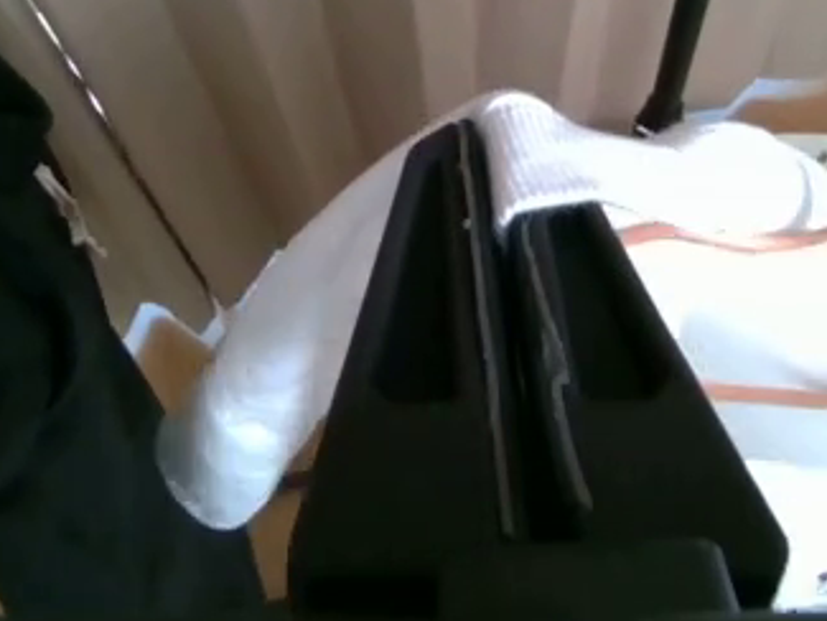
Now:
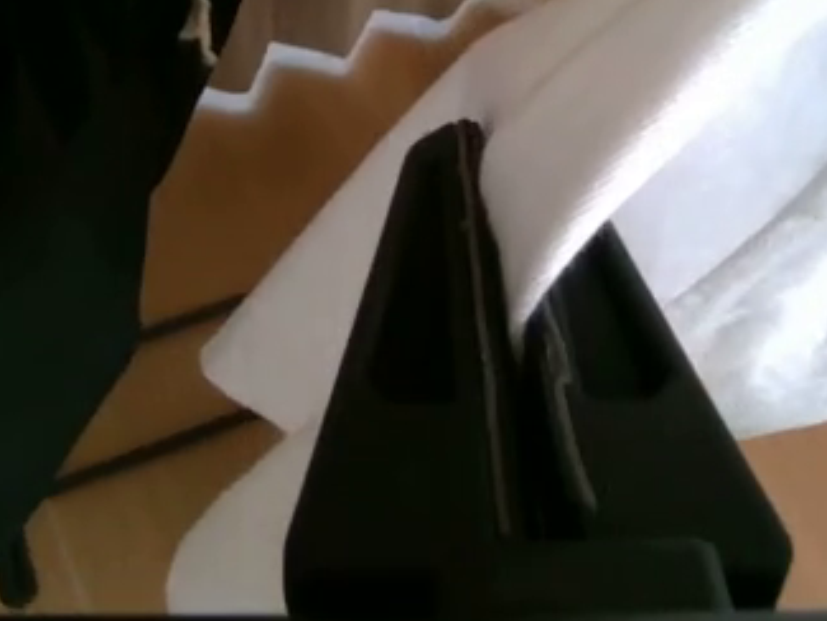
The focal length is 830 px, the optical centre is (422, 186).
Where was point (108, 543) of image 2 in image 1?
out of view
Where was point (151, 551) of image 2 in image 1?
out of view
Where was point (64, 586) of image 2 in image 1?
out of view
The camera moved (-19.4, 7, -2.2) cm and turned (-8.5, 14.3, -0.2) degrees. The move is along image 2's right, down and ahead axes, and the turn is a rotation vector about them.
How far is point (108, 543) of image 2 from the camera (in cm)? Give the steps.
Match in image 1: out of view, so can't triangulate
Estimated depth ~ 113.8 cm
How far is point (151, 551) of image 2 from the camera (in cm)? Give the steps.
Match in image 1: out of view, so can't triangulate
Estimated depth ~ 113.9 cm
